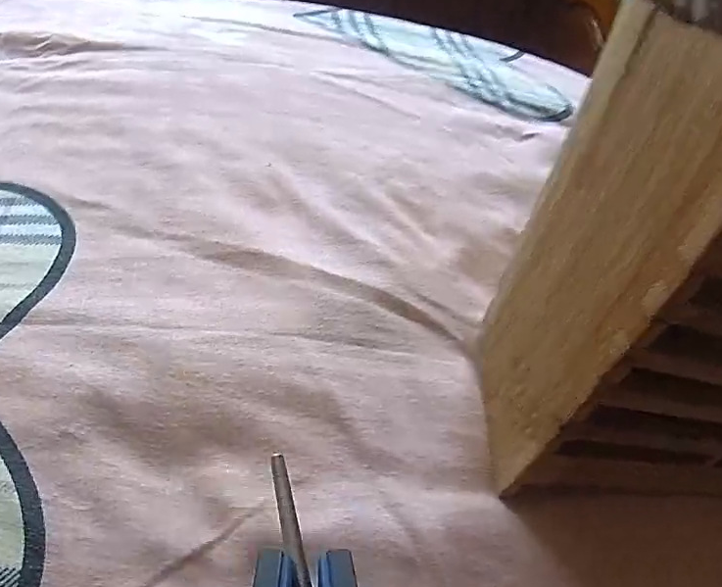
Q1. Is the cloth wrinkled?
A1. Yes, it has several creases.

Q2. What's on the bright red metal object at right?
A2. It's light brown wood, with dark slots.

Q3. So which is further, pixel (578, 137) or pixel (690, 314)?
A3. pixel (578, 137)

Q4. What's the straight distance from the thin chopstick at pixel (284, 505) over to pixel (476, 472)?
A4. approx. 6.6 centimeters

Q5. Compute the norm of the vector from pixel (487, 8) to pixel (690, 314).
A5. approx. 146.6 centimeters

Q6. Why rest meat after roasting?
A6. Resting lets the juices settle back into the meat, so less runs out when it is cut.

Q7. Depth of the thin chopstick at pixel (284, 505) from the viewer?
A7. approx. 15.7 centimeters

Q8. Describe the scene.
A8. A gripper with blue-gray jaws holds a thin stick over a creased pink cloth with dark-outlined plaid shapes. A light wooden object with dark slots stands on the right, and something dark brown is at the top edge.

